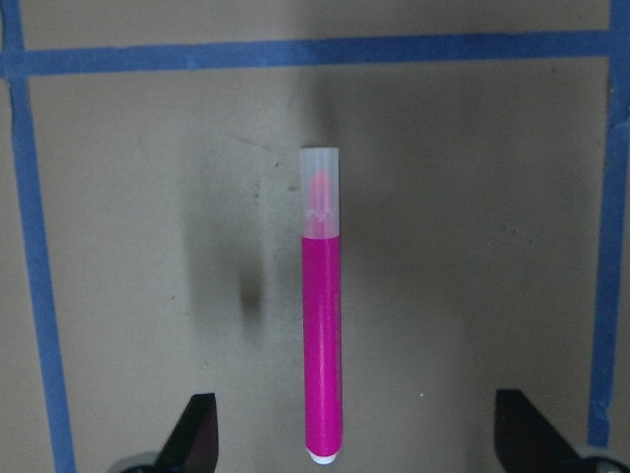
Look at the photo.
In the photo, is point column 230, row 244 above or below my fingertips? above
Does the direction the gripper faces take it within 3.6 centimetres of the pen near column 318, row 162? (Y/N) N
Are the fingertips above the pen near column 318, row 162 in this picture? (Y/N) N
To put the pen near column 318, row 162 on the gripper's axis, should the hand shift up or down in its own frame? up
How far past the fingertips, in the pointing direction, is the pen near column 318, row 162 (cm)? 1.7
